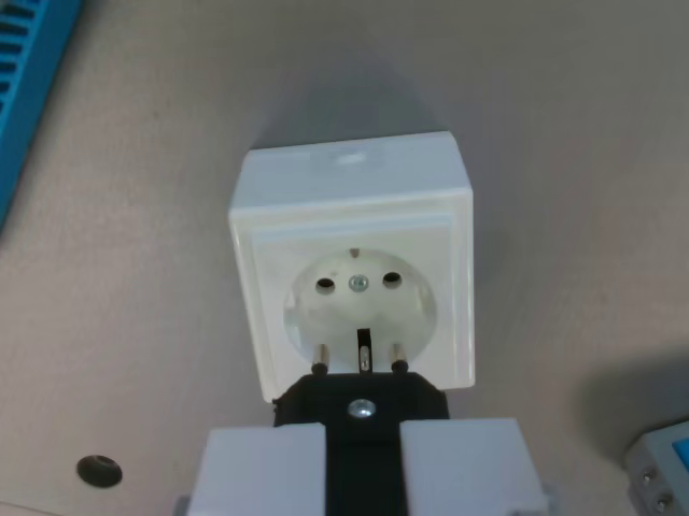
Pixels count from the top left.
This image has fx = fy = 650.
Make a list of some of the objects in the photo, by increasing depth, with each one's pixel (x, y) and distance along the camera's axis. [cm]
1. blue plastic basket: [33, 33]; 15.6 cm
2. white power socket: [334, 241]; 16.0 cm

